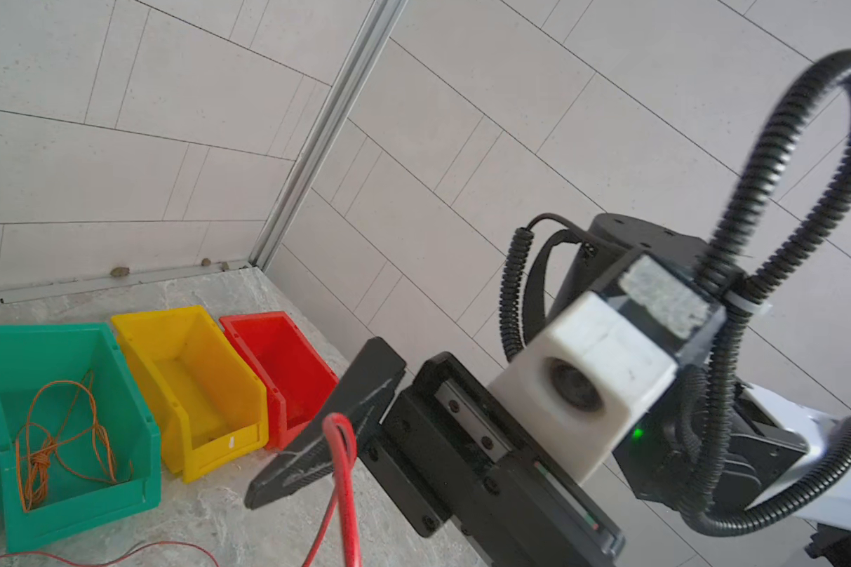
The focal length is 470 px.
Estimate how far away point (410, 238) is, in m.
0.79
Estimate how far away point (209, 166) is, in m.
0.68
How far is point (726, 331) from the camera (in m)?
0.15
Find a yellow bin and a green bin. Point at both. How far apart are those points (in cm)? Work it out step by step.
Yellow bin: pixel (202, 388), depth ≈ 59.4 cm
Green bin: pixel (19, 356), depth ≈ 43.8 cm
Gap in the image plane ≈ 12.4 cm
Depth gap = 59.4 − 43.8 = 15.6 cm
Total distance = √(gap in the image plane² + depth gap²) = √(12.4² + 15.6²) = 19.9 cm
